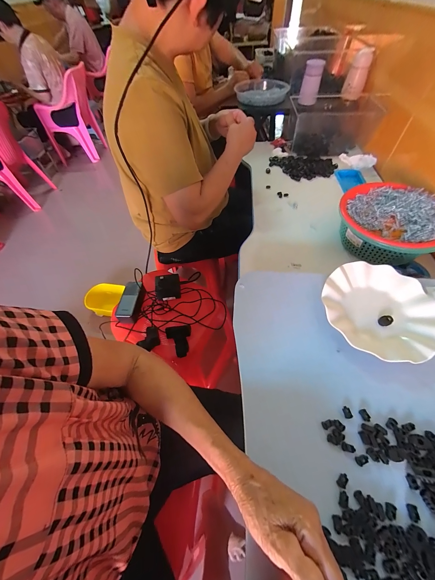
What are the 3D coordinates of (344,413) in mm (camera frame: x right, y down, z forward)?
(179, 175, 312)

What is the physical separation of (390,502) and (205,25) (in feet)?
2.90

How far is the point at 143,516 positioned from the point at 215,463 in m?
0.16

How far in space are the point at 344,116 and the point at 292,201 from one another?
0.41 meters

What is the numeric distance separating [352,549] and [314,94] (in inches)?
50.39

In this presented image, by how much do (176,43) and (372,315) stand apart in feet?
2.32

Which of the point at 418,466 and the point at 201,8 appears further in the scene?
the point at 201,8

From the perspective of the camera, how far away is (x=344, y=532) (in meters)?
0.25

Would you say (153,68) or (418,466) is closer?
(418,466)

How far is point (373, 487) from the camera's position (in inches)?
10.56

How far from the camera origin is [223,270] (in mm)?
1290

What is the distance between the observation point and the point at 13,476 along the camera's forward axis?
0.15m

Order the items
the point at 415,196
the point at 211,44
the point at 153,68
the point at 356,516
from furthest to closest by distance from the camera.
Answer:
the point at 211,44, the point at 415,196, the point at 153,68, the point at 356,516

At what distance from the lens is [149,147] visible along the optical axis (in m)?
0.53

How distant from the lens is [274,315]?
396mm

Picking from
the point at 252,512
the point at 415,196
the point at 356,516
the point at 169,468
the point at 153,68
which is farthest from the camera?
the point at 415,196

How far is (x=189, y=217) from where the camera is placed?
1.758 feet

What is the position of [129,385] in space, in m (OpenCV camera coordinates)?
(-0.127, 0.137, 0.319)

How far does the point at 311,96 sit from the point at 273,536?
1.28 meters

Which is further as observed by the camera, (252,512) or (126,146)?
(126,146)

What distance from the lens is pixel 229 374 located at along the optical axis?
0.89 metres

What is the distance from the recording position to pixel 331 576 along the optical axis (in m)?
0.20

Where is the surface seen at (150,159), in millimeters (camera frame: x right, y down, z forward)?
(-165, -325, 548)
